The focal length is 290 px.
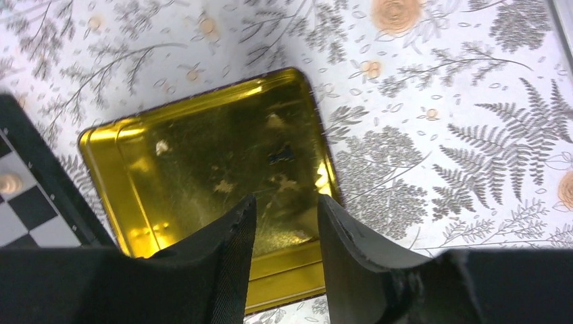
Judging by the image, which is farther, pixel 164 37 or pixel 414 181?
pixel 414 181

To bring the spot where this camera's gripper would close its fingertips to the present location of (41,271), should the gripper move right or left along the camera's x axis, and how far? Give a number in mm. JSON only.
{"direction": "left", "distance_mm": 27}

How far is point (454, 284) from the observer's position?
0.109ft

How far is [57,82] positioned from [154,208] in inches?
5.30

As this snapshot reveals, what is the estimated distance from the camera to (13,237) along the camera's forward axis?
25.2 centimetres

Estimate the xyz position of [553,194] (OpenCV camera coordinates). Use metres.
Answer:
(0.246, 0.027, 0.269)

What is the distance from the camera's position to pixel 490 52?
0.25 m

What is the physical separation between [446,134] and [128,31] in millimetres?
287

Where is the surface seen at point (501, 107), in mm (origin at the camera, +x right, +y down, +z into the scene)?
(187, -51, 255)

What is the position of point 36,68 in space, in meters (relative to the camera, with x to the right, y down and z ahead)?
(-0.214, -0.082, 0.244)

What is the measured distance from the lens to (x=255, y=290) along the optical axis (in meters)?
0.26

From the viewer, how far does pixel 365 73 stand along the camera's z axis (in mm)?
249

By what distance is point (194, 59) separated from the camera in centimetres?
24.5

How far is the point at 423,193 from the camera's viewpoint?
0.877ft

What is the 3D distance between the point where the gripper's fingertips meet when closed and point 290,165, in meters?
0.11

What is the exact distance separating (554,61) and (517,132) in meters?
0.07

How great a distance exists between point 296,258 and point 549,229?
241mm

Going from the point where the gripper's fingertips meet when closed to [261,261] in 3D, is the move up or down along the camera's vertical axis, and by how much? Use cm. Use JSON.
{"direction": "down", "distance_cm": 7.1}

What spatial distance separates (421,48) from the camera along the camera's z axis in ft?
0.81

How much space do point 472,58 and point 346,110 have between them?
11.6 centimetres

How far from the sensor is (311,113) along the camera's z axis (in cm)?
24.9

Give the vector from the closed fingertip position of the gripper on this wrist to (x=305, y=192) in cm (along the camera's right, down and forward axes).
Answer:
(1.5, 0.6, 11.2)

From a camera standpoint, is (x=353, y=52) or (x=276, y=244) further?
(x=276, y=244)

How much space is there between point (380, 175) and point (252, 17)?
6.89 inches
